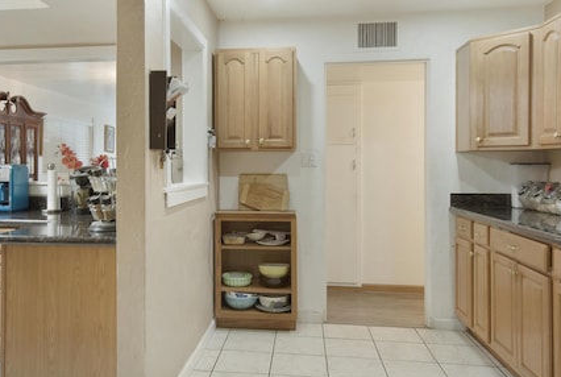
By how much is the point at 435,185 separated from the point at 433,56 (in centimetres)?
101

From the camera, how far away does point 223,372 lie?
287cm

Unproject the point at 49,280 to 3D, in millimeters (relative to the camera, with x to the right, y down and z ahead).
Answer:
(-1064, 422, 2081)

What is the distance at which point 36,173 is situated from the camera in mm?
3891

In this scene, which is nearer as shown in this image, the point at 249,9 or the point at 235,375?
the point at 235,375

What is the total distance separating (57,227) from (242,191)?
5.68 ft

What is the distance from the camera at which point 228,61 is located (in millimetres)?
3665

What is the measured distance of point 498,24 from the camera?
383 cm

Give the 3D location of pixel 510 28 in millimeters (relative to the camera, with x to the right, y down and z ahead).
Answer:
(1716, -1210, 3812)

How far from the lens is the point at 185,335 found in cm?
279

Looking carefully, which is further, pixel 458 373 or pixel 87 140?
pixel 87 140

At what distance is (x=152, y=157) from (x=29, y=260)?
29.0 inches

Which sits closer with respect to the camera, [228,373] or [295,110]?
[228,373]

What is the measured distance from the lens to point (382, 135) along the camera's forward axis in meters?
5.06

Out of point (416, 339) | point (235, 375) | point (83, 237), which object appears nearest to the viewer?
point (83, 237)

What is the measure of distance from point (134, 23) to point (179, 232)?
1.17 meters

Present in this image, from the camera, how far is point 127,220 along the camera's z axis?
2.05 metres

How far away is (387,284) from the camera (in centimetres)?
507

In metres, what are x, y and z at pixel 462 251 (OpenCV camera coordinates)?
(1.32, 0.46, 3.67)

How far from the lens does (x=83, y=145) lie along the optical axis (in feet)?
13.7

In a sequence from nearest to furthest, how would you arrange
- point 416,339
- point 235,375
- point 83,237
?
point 83,237 < point 235,375 < point 416,339

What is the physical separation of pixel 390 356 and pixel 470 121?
1.75 meters

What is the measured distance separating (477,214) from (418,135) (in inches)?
73.3
